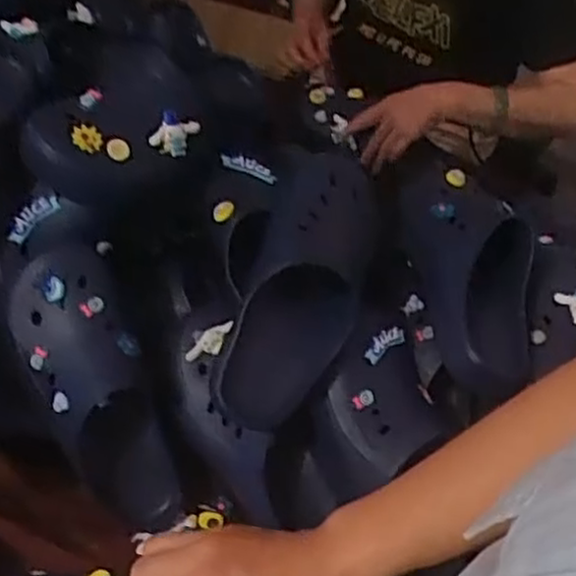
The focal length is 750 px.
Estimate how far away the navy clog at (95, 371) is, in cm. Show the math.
Edges: (40, 254), (152, 530)
True size ≈ 30.3 cm
Size in the image = √((152 - 40)² + (530 - 254)²) = 298 px
Depth = focal length · true size / size in the image = 750 · 30.3 / 298 = 76.3 cm
